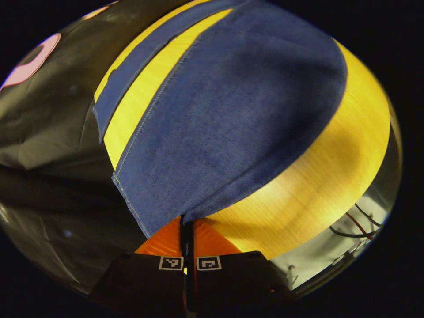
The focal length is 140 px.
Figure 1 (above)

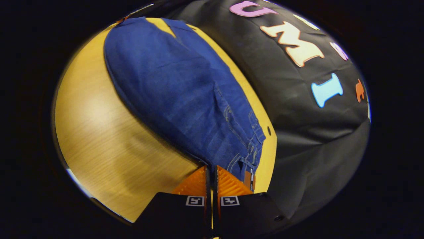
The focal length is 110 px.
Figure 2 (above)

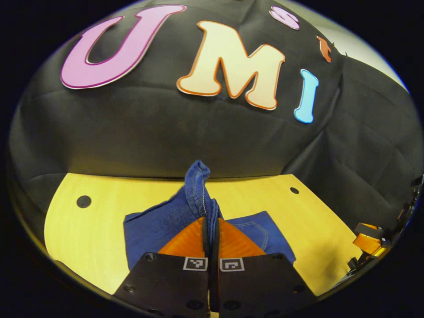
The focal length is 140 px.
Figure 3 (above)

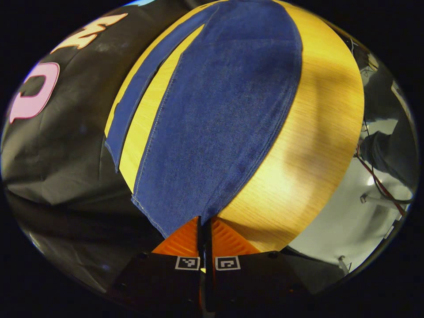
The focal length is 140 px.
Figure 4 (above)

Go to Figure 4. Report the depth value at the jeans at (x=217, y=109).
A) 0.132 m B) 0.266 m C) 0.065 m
A) 0.132 m
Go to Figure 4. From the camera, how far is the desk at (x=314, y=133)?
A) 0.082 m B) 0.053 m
A) 0.082 m
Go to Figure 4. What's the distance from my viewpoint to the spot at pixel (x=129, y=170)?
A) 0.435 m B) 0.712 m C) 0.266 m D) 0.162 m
C) 0.266 m
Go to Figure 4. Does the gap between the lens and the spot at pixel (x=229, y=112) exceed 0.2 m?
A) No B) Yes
A) No
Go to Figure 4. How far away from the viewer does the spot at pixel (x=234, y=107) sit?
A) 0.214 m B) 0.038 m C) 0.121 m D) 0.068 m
C) 0.121 m
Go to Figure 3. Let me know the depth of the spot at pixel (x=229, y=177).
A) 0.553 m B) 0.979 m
A) 0.553 m
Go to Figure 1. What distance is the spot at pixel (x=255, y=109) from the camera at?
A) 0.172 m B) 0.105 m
B) 0.105 m
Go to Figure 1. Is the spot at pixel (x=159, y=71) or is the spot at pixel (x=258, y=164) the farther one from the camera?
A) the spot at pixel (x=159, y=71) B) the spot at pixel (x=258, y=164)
A) the spot at pixel (x=159, y=71)
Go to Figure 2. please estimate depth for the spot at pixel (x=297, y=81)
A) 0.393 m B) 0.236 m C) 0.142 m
A) 0.393 m
